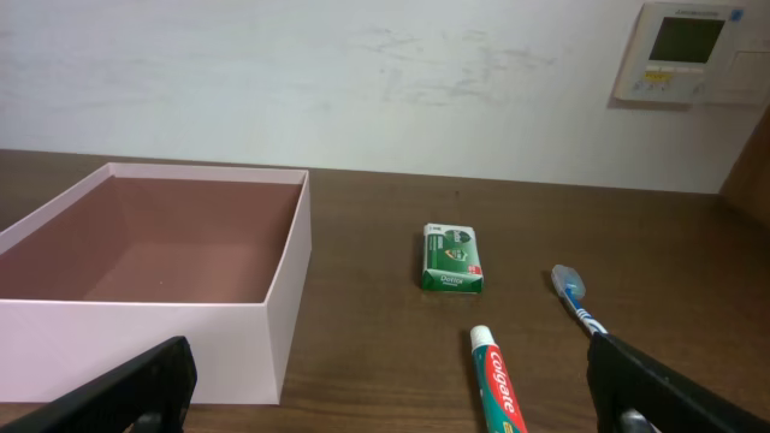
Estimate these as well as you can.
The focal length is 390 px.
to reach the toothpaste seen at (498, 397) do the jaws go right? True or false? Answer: True.
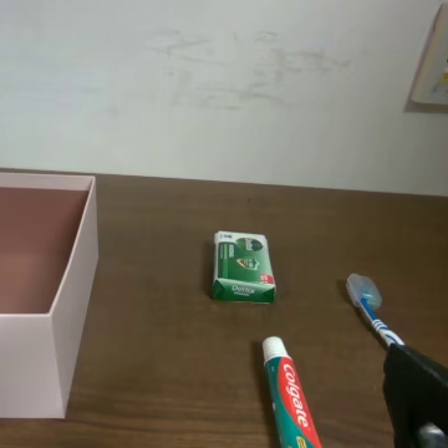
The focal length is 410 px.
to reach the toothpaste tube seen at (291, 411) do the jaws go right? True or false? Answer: True.
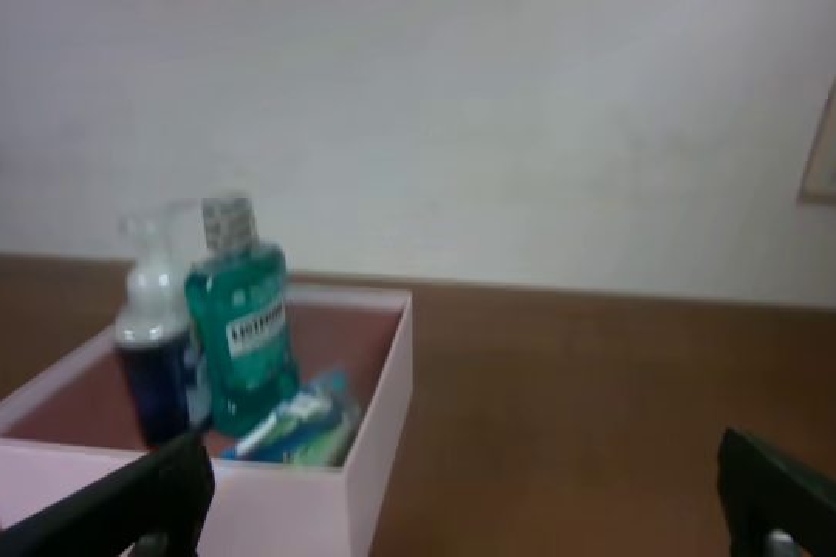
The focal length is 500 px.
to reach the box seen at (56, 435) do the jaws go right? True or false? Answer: False.
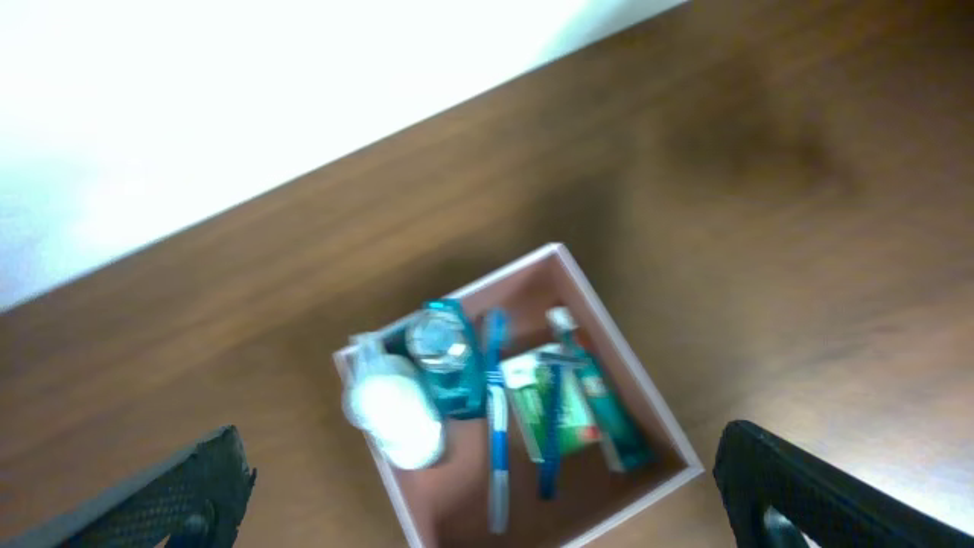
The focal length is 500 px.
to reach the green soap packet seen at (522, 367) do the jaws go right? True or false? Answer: True.
